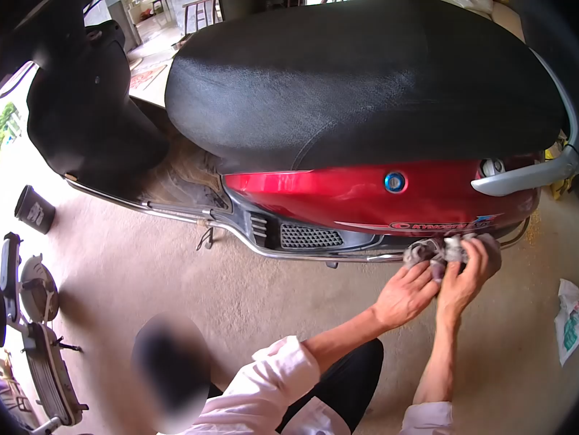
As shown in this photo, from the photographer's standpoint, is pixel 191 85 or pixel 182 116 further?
pixel 182 116

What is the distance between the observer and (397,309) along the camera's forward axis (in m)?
0.330

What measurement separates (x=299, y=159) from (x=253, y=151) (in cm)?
6.7

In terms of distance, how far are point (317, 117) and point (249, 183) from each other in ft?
1.016

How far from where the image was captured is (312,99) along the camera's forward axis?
213 mm

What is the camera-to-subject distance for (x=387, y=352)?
25.53 inches

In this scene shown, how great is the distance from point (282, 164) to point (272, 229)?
0.254 metres

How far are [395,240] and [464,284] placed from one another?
18.1cm

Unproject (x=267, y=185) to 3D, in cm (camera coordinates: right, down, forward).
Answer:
(-4.8, -7.1, 49.3)

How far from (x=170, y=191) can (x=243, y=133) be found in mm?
524

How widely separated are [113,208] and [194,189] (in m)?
0.805

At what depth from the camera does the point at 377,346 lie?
47.2 centimetres

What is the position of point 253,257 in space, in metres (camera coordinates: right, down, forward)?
(-0.140, 0.153, 0.843)

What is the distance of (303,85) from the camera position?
21.1cm

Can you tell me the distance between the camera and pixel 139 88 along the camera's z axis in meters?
1.732

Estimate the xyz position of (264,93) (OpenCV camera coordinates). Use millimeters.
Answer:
(-30, -148, 235)

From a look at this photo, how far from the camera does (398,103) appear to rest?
6.82 inches

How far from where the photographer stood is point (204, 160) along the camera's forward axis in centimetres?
67.6

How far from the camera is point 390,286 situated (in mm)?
365
